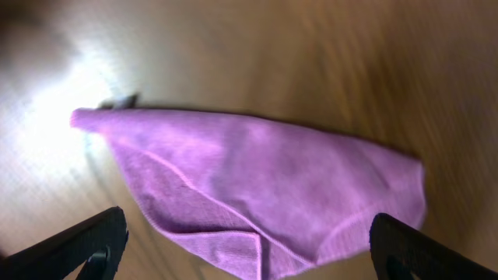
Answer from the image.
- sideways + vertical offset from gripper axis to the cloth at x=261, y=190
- right by 0.015m / down by 0.093m
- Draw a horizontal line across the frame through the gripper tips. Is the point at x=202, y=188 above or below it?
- above
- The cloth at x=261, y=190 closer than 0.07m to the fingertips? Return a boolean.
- false
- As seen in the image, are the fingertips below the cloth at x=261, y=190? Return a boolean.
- true
